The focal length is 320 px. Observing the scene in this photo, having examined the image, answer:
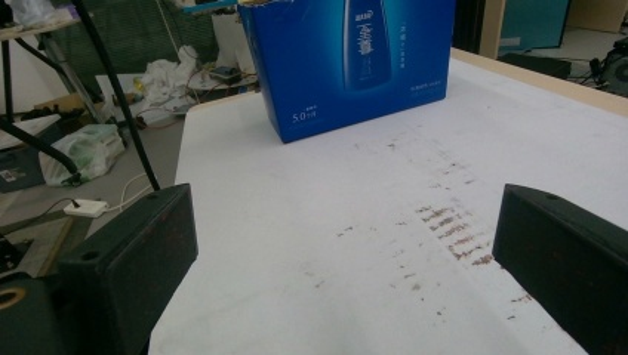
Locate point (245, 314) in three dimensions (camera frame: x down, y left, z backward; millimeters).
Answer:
(96, 48, -225)

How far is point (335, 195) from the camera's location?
1.048ft

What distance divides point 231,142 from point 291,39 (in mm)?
172

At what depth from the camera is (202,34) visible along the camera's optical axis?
10.126 ft

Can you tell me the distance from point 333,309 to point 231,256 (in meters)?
0.10

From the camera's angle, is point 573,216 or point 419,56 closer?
point 573,216

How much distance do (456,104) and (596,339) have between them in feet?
1.40

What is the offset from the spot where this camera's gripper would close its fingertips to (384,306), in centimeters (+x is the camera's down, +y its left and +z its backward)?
(8.0, -3.8, -10.1)

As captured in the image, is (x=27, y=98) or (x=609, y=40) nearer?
(x=609, y=40)

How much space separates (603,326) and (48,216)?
215.5 centimetres

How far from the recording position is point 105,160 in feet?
6.80

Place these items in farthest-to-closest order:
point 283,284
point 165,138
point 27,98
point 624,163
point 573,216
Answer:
point 27,98 → point 165,138 → point 624,163 → point 283,284 → point 573,216

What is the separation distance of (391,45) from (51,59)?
2.98 metres

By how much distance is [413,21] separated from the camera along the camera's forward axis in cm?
38.7

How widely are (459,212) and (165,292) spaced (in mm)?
255

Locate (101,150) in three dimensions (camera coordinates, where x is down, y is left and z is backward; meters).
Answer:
(-0.174, 1.368, -2.065)

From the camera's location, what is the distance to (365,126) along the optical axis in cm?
43.1

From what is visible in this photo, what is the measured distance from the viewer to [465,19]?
217.5cm

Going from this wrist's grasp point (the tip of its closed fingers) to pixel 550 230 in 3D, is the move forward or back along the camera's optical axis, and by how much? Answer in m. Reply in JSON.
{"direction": "back", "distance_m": 0.039}

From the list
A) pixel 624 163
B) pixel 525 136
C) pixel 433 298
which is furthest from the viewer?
pixel 525 136

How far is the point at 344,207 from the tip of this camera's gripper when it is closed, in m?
0.19

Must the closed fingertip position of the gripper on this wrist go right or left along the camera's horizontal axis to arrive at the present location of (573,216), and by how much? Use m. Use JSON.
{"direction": "right", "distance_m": 0.049}

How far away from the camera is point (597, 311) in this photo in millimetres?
64

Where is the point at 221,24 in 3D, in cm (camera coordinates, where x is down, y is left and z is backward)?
(-128.7, 77.5, -269.8)

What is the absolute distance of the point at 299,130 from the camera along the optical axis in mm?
419

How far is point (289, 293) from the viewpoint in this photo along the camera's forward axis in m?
0.23

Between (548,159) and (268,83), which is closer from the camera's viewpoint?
(548,159)
